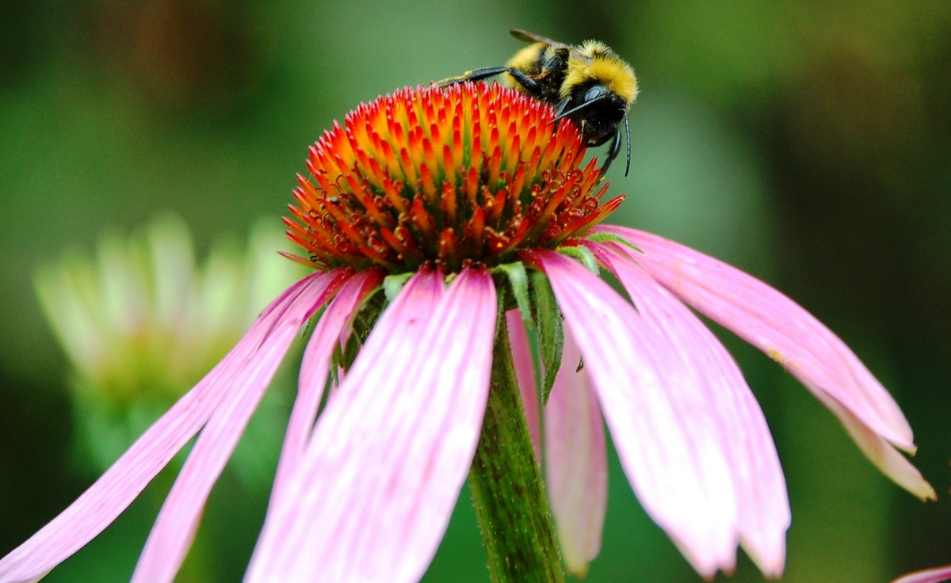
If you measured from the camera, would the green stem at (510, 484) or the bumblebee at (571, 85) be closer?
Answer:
Should be the green stem.
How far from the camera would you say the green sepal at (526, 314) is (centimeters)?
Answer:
I'd estimate 13.7 centimeters.
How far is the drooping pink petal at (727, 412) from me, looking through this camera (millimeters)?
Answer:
Its depth is about 131 millimeters.
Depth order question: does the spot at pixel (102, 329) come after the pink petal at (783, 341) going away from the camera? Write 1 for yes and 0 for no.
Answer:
1
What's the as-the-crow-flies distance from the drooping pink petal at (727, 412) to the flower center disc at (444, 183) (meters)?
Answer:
Roughly 0.039 meters in a straight line.
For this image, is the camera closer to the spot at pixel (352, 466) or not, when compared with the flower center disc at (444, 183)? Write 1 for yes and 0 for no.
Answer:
1
